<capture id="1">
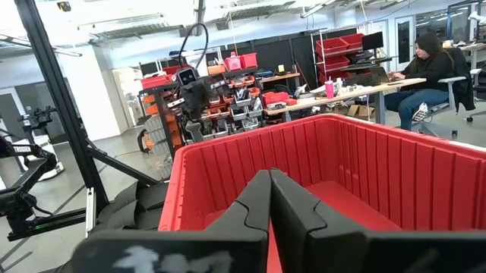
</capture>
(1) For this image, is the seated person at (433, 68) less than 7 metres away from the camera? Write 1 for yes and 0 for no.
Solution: 1
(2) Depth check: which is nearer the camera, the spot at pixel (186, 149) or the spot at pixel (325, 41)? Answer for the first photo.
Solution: Looks like the spot at pixel (186, 149).
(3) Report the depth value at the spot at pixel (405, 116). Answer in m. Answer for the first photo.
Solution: It's 2.89 metres away.
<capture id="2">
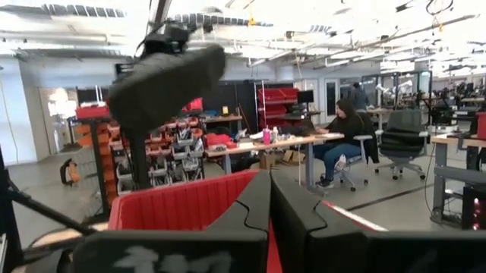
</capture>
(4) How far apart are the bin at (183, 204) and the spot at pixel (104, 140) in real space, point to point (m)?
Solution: About 2.23 metres apart.
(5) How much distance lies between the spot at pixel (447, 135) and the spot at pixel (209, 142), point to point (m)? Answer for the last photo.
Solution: It comes to 2.36 metres.
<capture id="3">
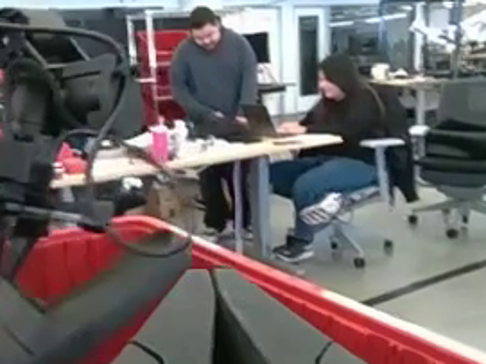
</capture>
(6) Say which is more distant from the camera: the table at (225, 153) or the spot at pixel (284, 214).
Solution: That's the spot at pixel (284, 214).
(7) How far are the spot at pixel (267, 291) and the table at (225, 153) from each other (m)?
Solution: Roughly 2.38 metres in a straight line.
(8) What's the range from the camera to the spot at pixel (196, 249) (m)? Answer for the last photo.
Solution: It's about 0.64 metres away.
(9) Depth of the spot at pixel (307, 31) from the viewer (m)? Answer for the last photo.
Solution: 6.04 metres, roughly.
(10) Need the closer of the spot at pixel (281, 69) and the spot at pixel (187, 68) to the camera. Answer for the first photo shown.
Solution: Going with the spot at pixel (187, 68).
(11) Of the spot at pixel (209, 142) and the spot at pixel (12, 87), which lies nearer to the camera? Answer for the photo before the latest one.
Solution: Going with the spot at pixel (209, 142).
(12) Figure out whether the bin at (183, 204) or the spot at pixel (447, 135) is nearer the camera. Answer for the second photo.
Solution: The bin at (183, 204) is closer.
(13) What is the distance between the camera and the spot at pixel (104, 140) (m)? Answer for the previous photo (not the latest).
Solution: Looks like 2.56 metres.
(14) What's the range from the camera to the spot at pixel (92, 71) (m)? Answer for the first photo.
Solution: Approximately 5.35 metres.
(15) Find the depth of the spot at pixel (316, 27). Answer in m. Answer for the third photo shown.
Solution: 6.05 metres.
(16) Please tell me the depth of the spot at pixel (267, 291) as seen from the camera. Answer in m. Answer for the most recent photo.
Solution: It's roughly 0.53 metres from the lens.
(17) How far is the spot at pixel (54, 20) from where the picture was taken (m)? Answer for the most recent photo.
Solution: The camera is 0.54 metres from the spot at pixel (54, 20).
